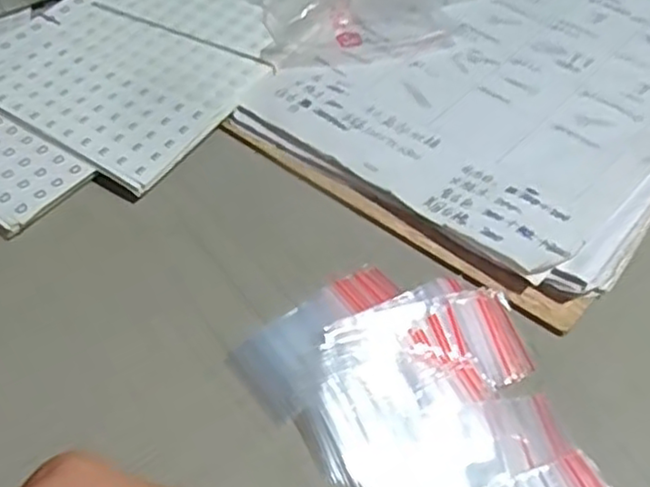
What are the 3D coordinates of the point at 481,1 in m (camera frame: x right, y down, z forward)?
(0.093, -0.145, 0.442)

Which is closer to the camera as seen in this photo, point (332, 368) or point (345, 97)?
point (332, 368)

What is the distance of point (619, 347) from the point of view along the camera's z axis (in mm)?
295

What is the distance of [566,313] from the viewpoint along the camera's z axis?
0.305 m

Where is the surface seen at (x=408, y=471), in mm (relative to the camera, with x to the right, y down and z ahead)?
(32, 87, 249)

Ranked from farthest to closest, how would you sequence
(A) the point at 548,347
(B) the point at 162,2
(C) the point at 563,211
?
(B) the point at 162,2, (C) the point at 563,211, (A) the point at 548,347

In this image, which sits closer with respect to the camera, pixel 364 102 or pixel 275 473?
pixel 275 473

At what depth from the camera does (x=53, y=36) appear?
39.7cm

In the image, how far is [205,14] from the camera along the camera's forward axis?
0.412 m

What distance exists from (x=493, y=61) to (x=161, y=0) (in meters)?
0.200

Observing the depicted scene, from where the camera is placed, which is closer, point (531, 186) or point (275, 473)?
point (275, 473)

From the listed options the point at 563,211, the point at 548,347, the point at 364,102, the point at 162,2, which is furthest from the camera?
the point at 162,2

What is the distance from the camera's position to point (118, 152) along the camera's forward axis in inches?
13.35

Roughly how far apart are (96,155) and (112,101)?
1.58 inches

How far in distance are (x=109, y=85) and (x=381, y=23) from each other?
166 mm

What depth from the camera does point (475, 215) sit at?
0.325 metres

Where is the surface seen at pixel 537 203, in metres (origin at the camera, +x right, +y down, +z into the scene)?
(0.100, -0.017, 0.334)

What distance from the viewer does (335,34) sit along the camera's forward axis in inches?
16.15

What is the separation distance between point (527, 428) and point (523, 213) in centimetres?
10.9

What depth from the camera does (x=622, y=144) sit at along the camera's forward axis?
1.208ft

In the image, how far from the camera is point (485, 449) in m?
0.256

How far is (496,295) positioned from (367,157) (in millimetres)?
98

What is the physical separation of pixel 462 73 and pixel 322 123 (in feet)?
0.298
